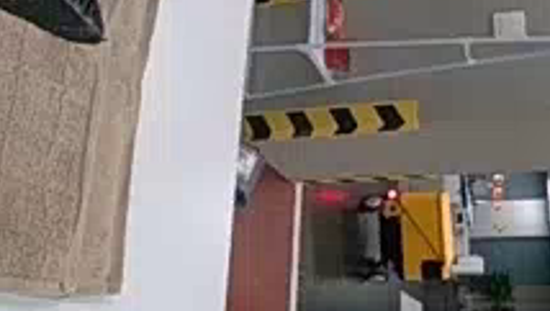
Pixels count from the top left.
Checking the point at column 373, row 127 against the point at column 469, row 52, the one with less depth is the point at column 469, row 52.
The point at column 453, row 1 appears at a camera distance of 2.26 m.
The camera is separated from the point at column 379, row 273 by 4.75 m.
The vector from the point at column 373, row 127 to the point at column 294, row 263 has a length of 1.21 m.
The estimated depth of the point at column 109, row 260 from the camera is 0.39 m.
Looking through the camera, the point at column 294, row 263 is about 3.17 m away.
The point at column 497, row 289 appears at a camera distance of 14.06 m.
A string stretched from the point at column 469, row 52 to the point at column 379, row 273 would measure 3.14 m.
